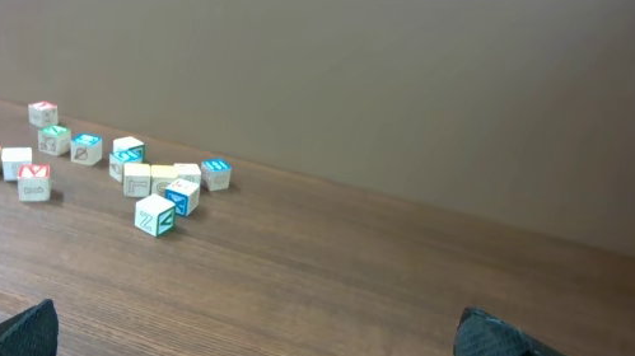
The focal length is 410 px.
Operator: Is the pale bird-marked cube at pixel (154, 214) right of the gripper or left of it? Tell me briefly.
Robot: Looks like left.
Operator: What distance along the pointing axis separates the jaws from the pale bird-marked cube at pixel (154, 214)? Tell me briefly.
Robot: Close to 29.3 cm.
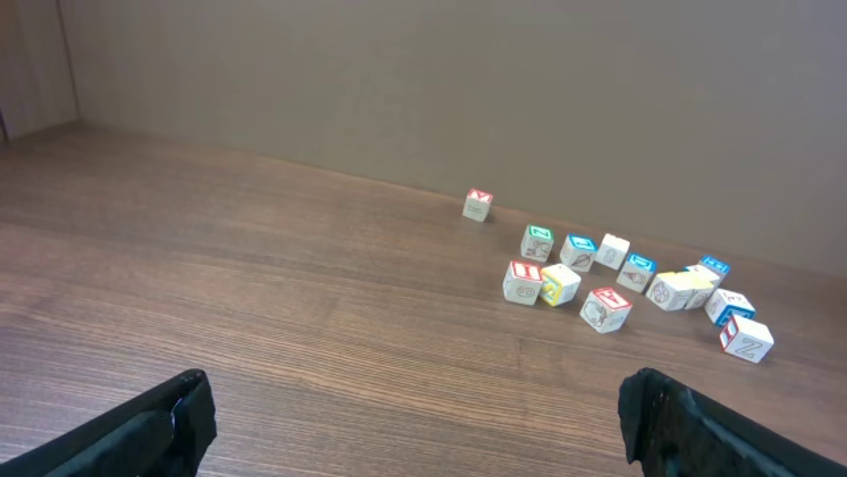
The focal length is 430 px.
Operator: Is the pale bird-marked cube at pixel (745, 335) right of the gripper or left of it? Tell me briefly.
Robot: Looks like right.
Operator: What distance along the pointing axis separates the jaws from the pale bird-marked cube at pixel (745, 335)? Tell me briefly.
Robot: Close to 25.7 cm.
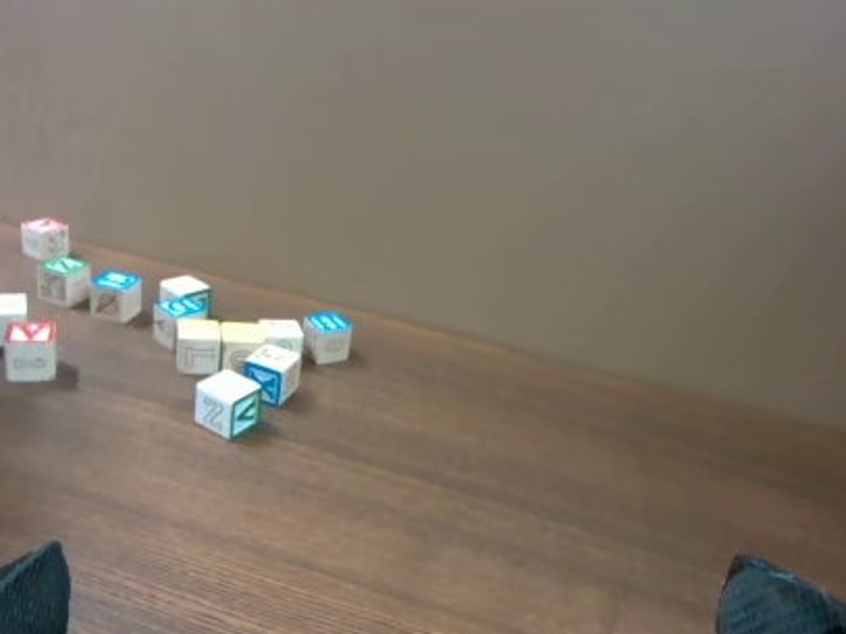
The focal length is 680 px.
Operator: Is the pale bird-marked cube at pixel (227, 400) right of the gripper or left of it? Tell me briefly.
Robot: Looks like left.
Operator: What distance along the pointing axis separates the jaws from the pale bird-marked cube at pixel (227, 400)? Tell me briefly.
Robot: Close to 29.4 cm.
